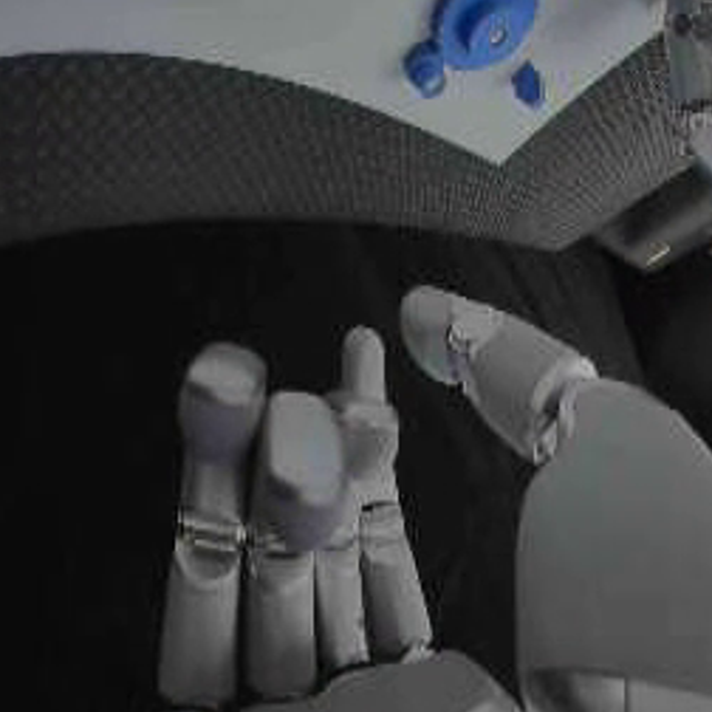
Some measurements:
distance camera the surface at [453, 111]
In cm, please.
It's about 25.0 cm away.
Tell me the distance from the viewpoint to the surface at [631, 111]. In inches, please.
The camera is 12.0 in from the surface at [631, 111].
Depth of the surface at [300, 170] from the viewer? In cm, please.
25.5 cm or so.
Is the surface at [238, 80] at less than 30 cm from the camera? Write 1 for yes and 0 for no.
1
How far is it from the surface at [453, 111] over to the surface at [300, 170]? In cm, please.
The distance is about 11.0 cm.
